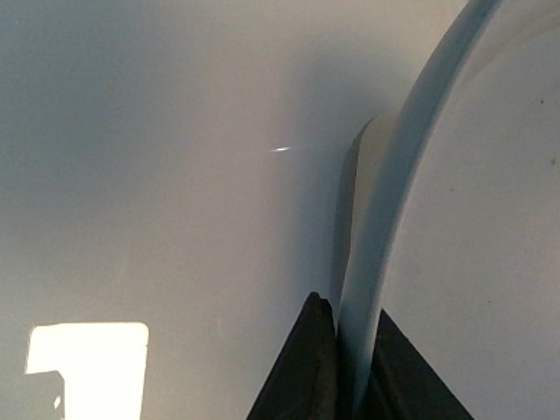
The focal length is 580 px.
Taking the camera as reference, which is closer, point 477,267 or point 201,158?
point 477,267

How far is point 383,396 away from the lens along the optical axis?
7.6cm

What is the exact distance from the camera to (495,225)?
12.8 centimetres

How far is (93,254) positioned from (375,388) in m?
0.300

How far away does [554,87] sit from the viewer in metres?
0.132

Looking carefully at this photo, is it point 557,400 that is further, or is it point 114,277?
point 114,277

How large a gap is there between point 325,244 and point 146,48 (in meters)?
0.196

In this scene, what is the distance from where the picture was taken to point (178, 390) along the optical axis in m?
0.377

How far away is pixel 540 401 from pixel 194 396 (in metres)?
0.276

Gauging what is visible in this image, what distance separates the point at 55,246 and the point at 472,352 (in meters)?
0.272

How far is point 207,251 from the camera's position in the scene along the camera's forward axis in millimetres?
393

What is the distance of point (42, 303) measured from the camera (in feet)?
1.092

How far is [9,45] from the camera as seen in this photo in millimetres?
330

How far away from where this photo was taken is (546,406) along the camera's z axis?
149 mm

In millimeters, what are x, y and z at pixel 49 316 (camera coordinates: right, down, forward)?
(-133, 61, 335)

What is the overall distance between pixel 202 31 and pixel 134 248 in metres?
0.158

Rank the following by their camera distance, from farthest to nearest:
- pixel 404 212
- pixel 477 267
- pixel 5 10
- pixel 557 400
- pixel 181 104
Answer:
pixel 181 104
pixel 5 10
pixel 557 400
pixel 477 267
pixel 404 212

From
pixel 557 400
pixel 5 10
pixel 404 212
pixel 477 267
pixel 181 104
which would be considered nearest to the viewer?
pixel 404 212

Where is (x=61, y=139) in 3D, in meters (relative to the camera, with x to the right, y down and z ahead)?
(-0.131, -0.042, 0.344)

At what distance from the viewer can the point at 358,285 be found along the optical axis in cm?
8.7

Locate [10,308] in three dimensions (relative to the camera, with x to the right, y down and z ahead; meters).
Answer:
(-0.150, 0.055, 0.323)

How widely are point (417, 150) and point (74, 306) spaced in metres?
0.303

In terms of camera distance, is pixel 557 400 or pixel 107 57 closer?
pixel 557 400
